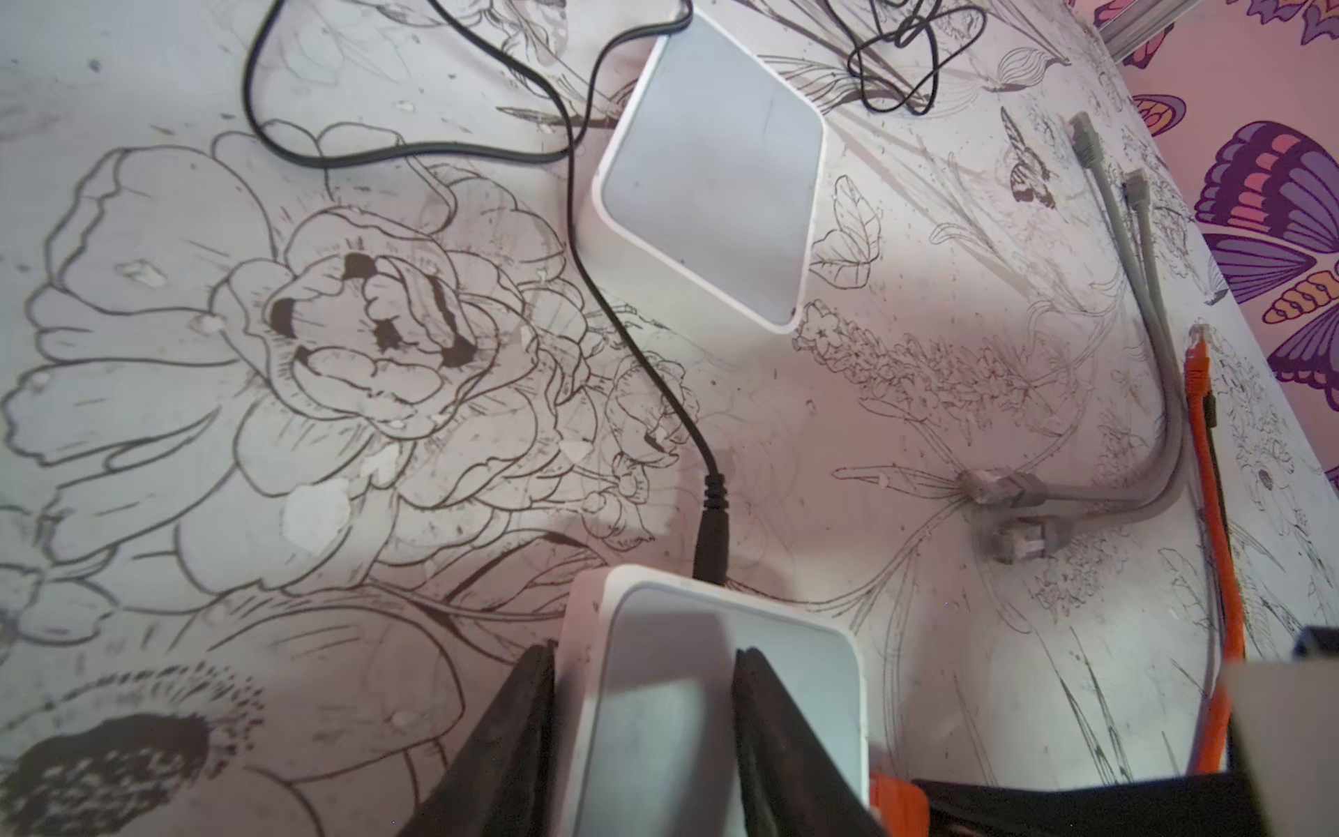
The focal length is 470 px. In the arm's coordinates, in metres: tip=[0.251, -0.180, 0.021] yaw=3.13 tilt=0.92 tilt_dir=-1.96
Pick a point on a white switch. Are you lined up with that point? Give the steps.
White switch: at (710, 689)
Where the gripper would land if it went straight down: (639, 680)
Error right in the picture ≈ 0.010 m
Error up in the picture ≈ -0.001 m
Picture right, in the arm's axes = (cos(yaw), sin(yaw)) = (cos(3.13), sin(3.13)) = (-1.000, 0.012)
Picture up, in the arm's axes = (-sin(yaw), cos(yaw)) = (-0.012, -1.000)
Move = error right * picture right + error up * picture up = 0.010 * (-1.000, 0.012) + (-0.001) * (-0.012, -1.000) = (-0.010, 0.001) m
Goal = tip + move = (0.251, -0.180) + (-0.010, 0.001) = (0.241, -0.179) m
Distance to move = sqrt((-0.010)^2 + 0.001^2) = 0.010 m
Lined up (within 0.02 m)? 0.010 < 0.02, so yes
